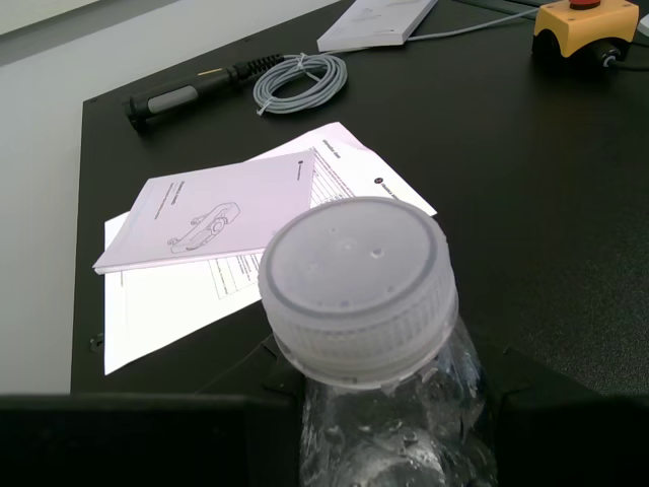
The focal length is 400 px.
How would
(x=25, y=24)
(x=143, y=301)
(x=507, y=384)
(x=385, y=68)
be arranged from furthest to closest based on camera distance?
1. (x=25, y=24)
2. (x=385, y=68)
3. (x=143, y=301)
4. (x=507, y=384)

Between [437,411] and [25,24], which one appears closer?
[437,411]

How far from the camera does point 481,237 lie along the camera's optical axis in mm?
317

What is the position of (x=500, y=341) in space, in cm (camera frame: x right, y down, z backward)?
(10.7, 6.2, -25.3)

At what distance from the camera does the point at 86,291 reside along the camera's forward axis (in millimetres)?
372

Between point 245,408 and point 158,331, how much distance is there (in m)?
0.321

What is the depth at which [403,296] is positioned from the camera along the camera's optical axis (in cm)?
6.6

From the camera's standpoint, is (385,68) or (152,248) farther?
(385,68)

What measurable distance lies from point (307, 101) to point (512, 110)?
255 mm

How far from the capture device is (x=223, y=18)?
0.811 metres

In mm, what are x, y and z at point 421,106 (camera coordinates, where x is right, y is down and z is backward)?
(106, -169, -483)

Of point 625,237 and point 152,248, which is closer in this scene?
point 625,237

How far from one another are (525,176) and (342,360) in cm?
34.6

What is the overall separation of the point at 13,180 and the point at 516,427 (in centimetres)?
99.7

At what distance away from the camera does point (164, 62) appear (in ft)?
2.634

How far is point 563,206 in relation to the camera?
0.321 meters

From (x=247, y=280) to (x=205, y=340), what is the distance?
0.200 feet

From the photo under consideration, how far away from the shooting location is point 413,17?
64.4 cm

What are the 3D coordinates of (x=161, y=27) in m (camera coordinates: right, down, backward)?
(-0.340, -0.427, -0.772)

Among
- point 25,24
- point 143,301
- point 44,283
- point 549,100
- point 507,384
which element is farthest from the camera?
point 44,283

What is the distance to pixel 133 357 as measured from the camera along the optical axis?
306 mm

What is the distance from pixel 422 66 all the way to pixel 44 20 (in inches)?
26.12

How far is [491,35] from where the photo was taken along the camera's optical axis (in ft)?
1.914
